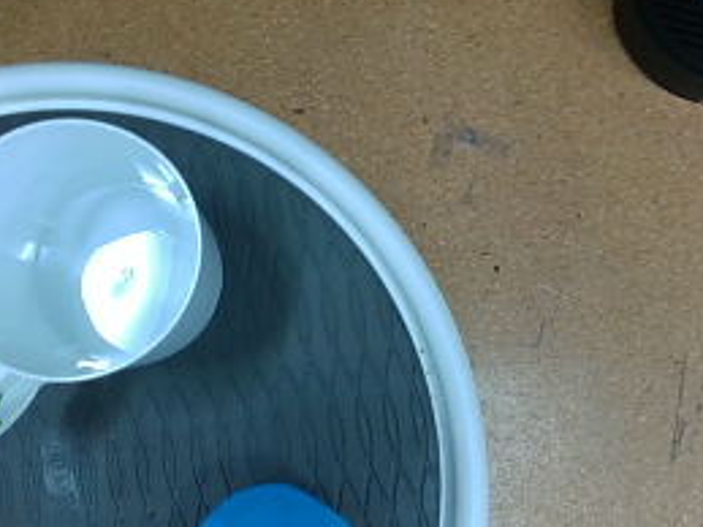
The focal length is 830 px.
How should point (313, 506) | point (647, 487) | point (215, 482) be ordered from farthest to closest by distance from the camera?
1. point (647, 487)
2. point (215, 482)
3. point (313, 506)

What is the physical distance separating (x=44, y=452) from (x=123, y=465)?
0.03m

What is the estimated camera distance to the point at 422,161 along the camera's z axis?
498 millimetres

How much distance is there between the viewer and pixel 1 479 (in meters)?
0.29

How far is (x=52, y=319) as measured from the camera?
0.29 m

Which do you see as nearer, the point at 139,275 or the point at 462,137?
the point at 139,275

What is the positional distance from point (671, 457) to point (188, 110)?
342 mm

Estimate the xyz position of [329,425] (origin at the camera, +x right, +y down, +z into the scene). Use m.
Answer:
(-0.008, 0.058, 0.300)

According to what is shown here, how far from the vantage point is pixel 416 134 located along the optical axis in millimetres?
500

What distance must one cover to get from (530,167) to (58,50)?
0.29 meters

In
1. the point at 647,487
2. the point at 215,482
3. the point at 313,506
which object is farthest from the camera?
the point at 647,487

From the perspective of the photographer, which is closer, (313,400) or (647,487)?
(313,400)

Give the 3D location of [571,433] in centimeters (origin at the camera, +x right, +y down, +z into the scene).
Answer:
(12.5, 9.7, 47.9)

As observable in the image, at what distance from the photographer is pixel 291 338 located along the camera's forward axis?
304mm

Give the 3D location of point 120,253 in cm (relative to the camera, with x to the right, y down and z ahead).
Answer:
(-8.3, -0.3, 29.9)

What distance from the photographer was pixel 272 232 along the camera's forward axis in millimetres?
309

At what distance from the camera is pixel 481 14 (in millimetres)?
514

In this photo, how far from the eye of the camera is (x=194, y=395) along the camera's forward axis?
0.984ft

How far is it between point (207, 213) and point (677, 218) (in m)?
0.31

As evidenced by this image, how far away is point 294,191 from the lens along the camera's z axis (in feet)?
1.02

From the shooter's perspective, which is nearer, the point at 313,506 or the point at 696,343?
the point at 313,506

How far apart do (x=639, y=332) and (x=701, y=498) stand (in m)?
0.10

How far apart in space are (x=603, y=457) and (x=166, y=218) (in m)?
0.30
